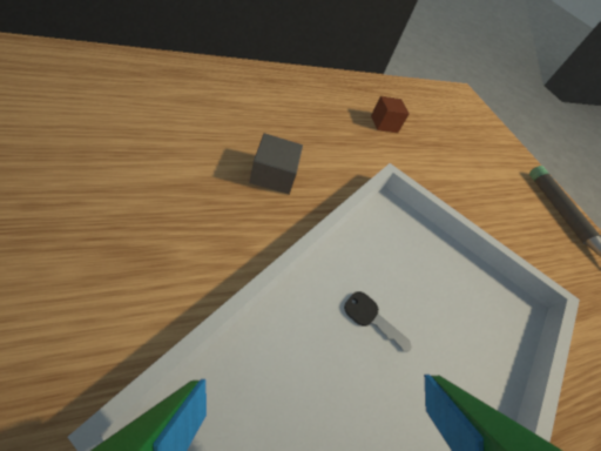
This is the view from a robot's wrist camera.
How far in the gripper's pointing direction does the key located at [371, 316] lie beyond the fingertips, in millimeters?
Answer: 84 mm from the fingertips.
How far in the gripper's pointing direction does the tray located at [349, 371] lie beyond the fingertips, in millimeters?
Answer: 65 mm from the fingertips.
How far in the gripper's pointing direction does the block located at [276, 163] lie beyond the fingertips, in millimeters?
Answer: 114 mm from the fingertips.
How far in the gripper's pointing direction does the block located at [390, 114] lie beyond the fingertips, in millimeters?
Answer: 201 mm from the fingertips.
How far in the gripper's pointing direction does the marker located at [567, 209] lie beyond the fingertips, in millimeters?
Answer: 203 mm from the fingertips.
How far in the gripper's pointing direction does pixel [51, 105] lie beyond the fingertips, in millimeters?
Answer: 121 mm from the fingertips.
